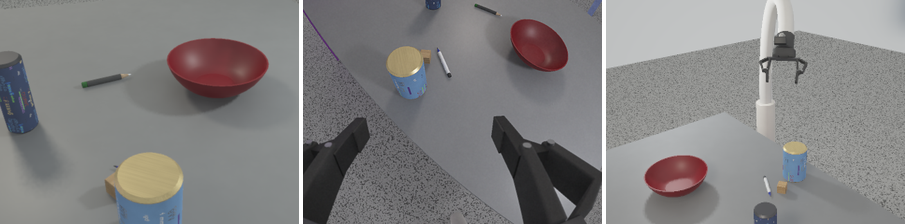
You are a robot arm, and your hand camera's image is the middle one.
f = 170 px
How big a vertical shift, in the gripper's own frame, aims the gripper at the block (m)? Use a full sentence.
The gripper's vertical error to the block, expressed in its own frame, is 0.010 meters up.

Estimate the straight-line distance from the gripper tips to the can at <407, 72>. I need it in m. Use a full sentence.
The can at <407, 72> is located 0.209 meters from the end effector's fingertips.

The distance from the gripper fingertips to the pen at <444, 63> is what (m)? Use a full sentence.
The pen at <444, 63> is located 0.337 meters from the end effector's fingertips.

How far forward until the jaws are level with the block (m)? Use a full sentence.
To be level with the block, the gripper must still advance 0.332 meters.

